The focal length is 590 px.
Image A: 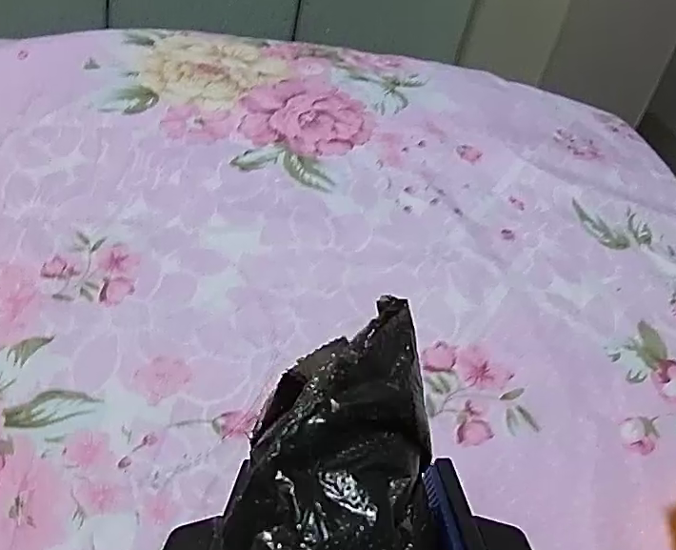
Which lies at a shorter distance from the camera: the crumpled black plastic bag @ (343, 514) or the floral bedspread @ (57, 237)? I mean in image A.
crumpled black plastic bag
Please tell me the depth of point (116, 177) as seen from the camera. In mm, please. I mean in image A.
274
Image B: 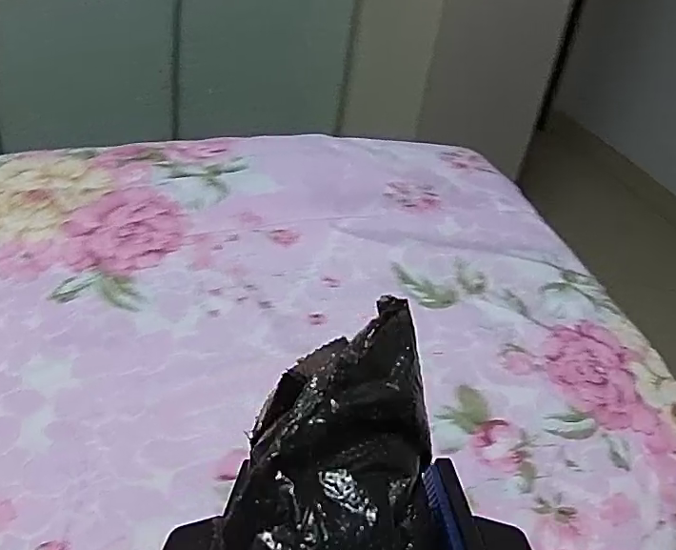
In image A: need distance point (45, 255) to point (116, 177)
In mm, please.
61
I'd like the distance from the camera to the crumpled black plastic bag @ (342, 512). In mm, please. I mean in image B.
75
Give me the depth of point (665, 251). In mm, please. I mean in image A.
331
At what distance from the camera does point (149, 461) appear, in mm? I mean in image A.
178
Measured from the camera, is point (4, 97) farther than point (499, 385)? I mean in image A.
Yep.
